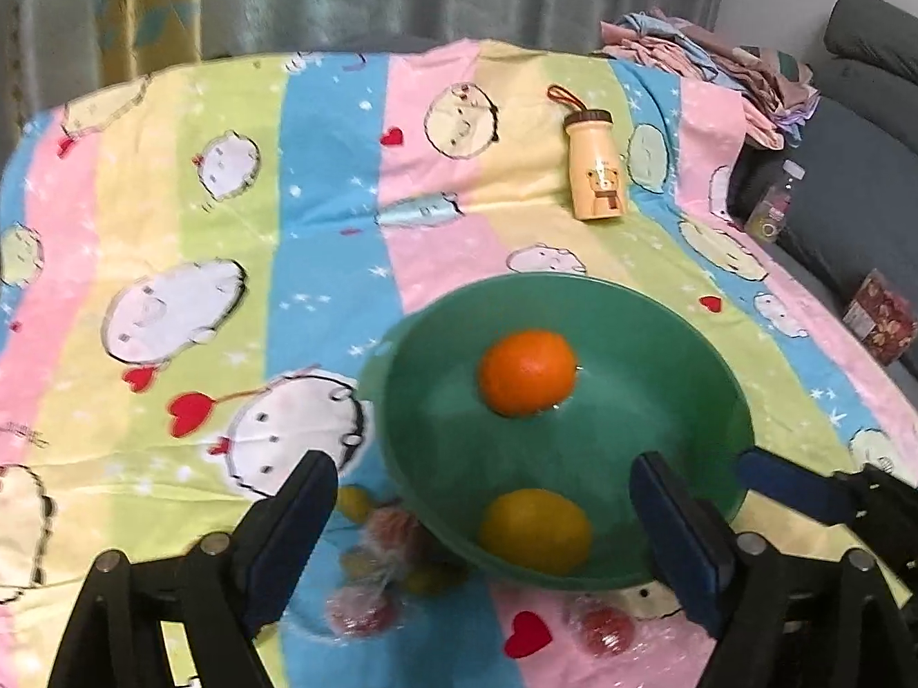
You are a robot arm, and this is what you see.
(1) Is the green bowl @ <653, 385> most distant from the right or left edge of the photo?
Solution: left
(2) Does the right half of the photo contain more or less of the green bowl @ <653, 385> than the left half?
Solution: more
